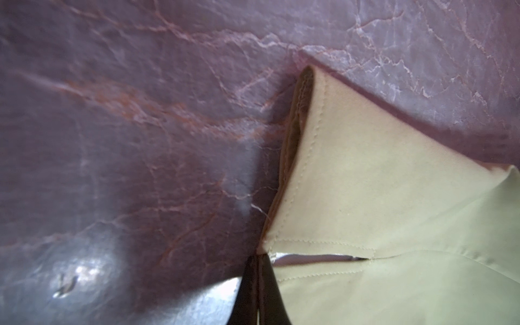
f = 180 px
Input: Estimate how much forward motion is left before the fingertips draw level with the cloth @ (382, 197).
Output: about 3.1 cm
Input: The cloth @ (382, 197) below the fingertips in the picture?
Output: no
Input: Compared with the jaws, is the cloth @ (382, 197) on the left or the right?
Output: right
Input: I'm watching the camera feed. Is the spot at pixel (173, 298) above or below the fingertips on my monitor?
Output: below
